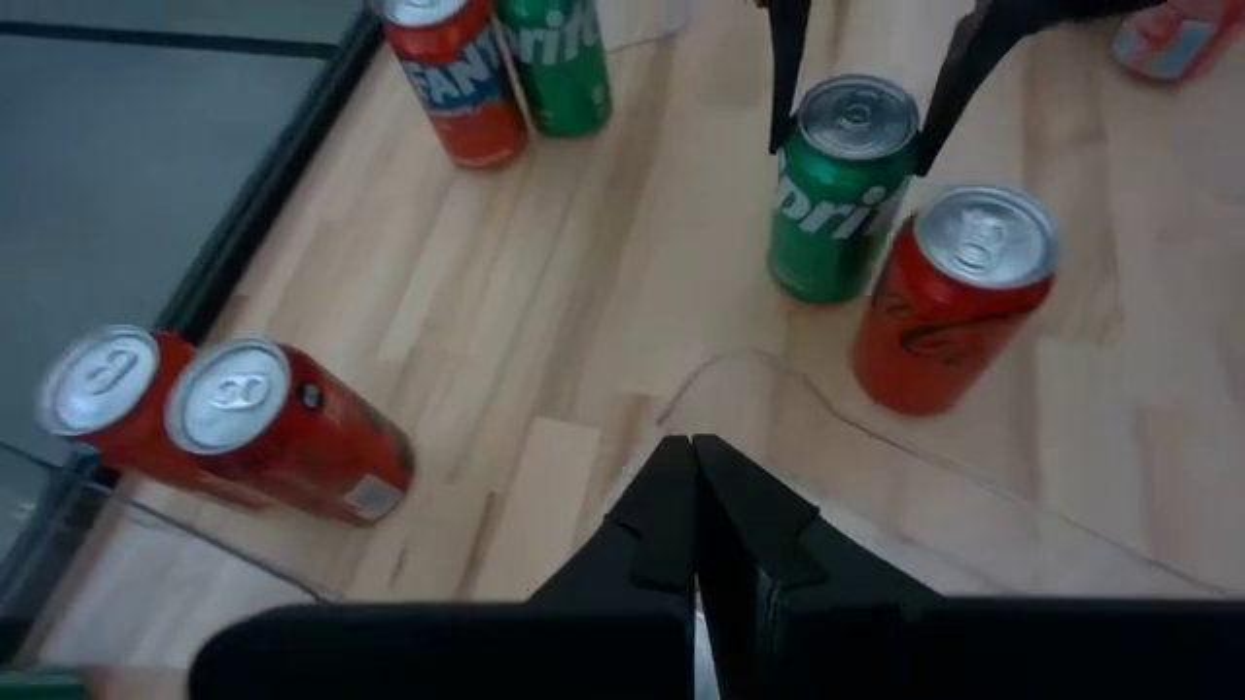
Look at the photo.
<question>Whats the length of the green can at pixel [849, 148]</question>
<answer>125 mm</answer>
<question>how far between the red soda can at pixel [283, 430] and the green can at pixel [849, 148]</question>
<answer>276 mm</answer>
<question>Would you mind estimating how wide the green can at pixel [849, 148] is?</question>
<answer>60 mm</answer>
